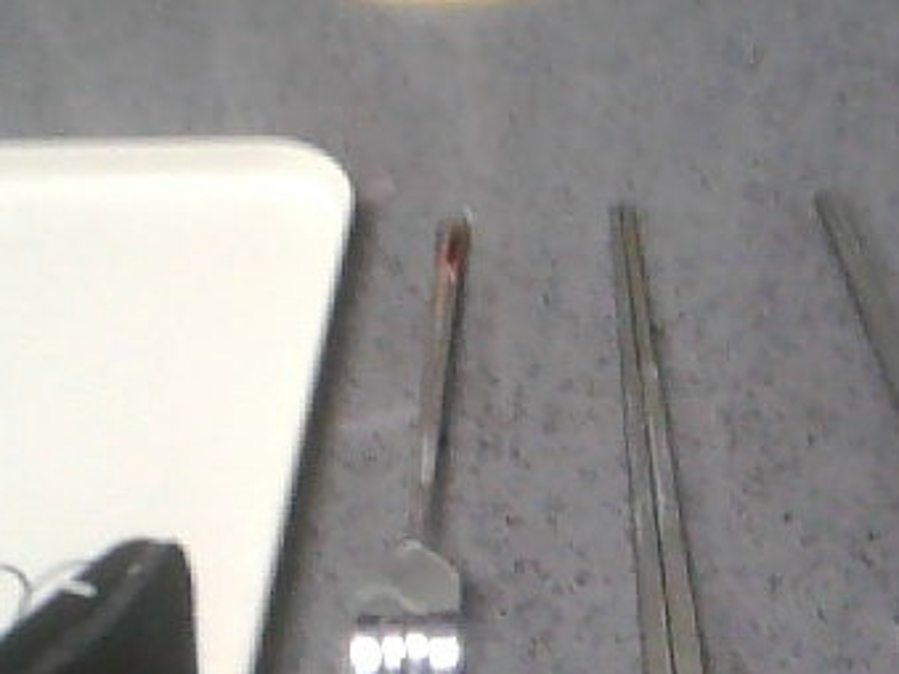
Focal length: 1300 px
sideways alignment to the fork at (404, 643) (cm) ... left by 4.2
jaw tips to the fork at (404, 643) forward along the tool axis (cm) ... 16.0
